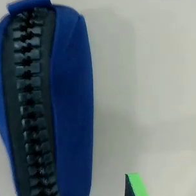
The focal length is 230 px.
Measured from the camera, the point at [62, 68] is 15 centimetres away.
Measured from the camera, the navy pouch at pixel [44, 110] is 14 centimetres away.
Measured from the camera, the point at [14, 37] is 13 centimetres away.
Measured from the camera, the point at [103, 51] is 23 centimetres away.
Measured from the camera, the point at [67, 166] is 17 centimetres away.
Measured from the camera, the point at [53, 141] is 15 centimetres away.
